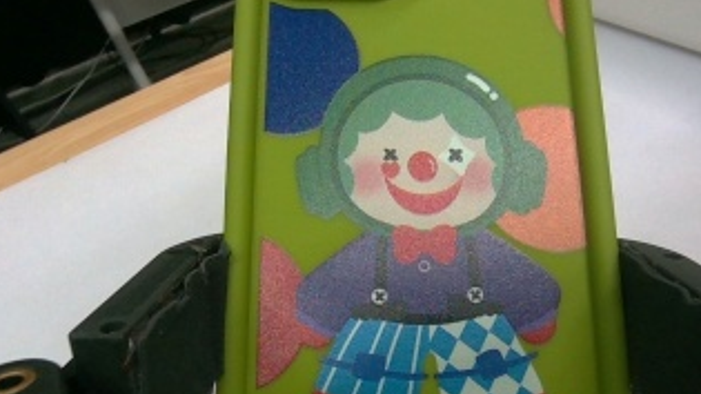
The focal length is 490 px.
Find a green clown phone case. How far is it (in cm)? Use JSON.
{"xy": [421, 388], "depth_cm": 8.3}
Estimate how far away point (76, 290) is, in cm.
26.0
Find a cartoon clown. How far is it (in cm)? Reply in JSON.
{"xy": [421, 165], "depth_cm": 9.0}
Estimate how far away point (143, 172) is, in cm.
32.2
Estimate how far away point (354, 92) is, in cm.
9.2
